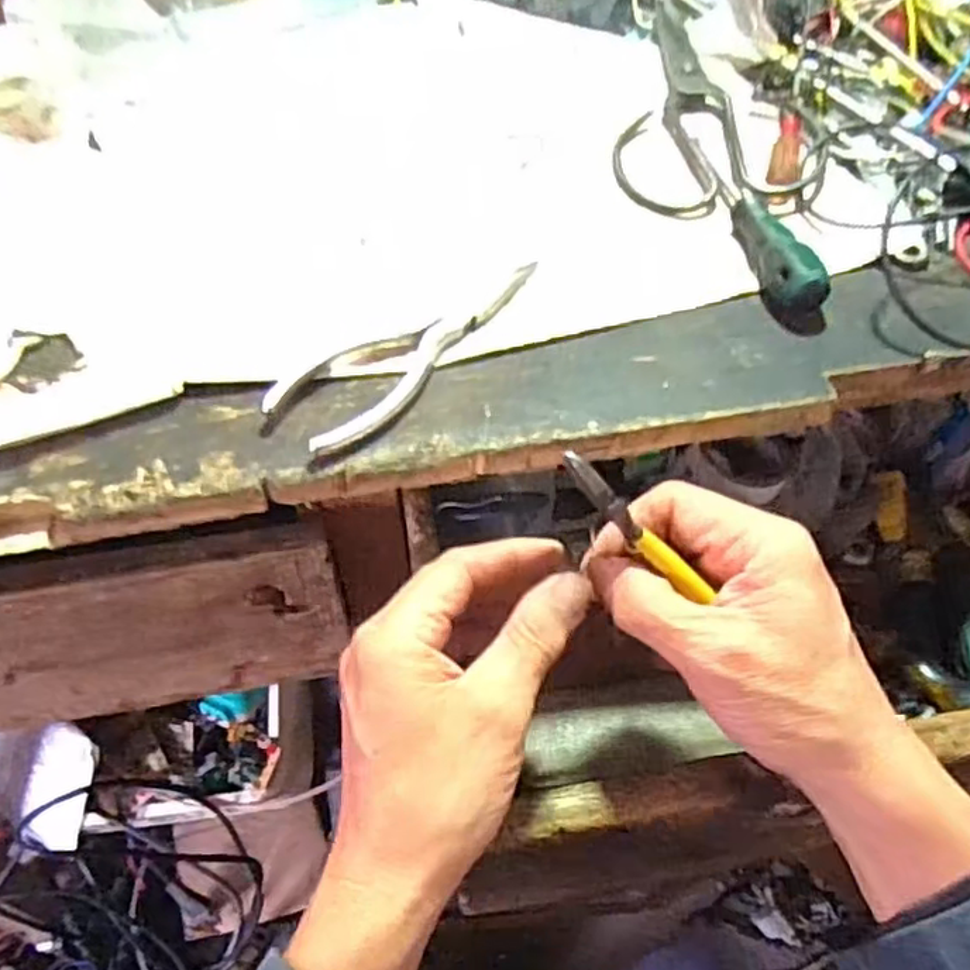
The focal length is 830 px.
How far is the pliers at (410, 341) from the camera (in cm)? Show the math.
Edge pixels: (261, 415), (536, 268)
Real size across the line of sight ≈ 14.0 cm
Apparent size = √((536 − 261)² + (415 − 268)²) = 312 px
Depth = focal length × real size / apparent size = 830 × 14.0 / 312 = 37.2 cm
